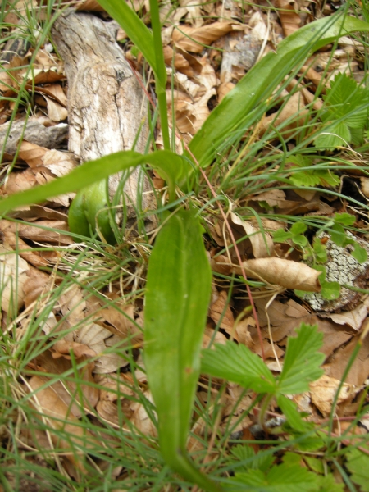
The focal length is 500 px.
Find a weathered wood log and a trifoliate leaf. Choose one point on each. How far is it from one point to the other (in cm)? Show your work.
Weathered wood log: pixel (102, 99), depth ≈ 49.5 cm
Trifoliate leaf: pixel (275, 480), depth ≈ 31.3 cm
Gap in the image plane ≈ 32.1 cm
Depth gap = 49.5 - 31.3 = 18.2 cm
Straight-line distance = √(gap in the image plane² + depth gap²) = √(32.1² + 18.2²) = 36.9 cm
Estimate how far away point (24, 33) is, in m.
0.58
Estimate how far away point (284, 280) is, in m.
0.41
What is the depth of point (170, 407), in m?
0.28
